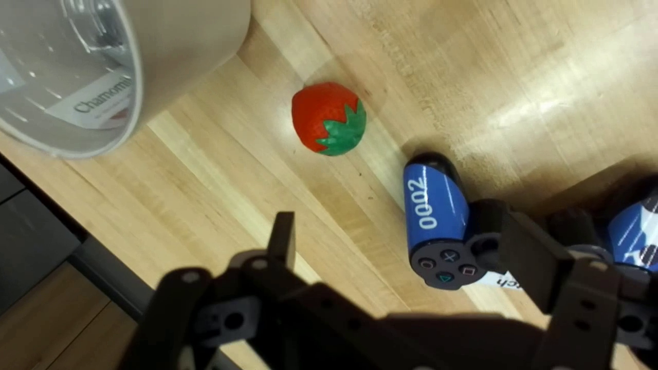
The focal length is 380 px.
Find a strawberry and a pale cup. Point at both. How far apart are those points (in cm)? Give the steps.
Strawberry: at (329, 119), depth: about 21.3 cm
Pale cup: at (200, 40), depth: about 17.4 cm
Gap across the image: about 6.7 cm
Depth gap = 21.3 - 17.4 = 3.9 cm
Distance = sqrt(gap across the image^2 + depth gap^2) = sqrt(6.7^2 + 3.9^2) = 7.8 cm
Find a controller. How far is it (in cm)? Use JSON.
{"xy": [436, 211], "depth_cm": 22.9}
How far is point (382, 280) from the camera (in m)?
0.325
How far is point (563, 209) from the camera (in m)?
0.234
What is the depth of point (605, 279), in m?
0.107
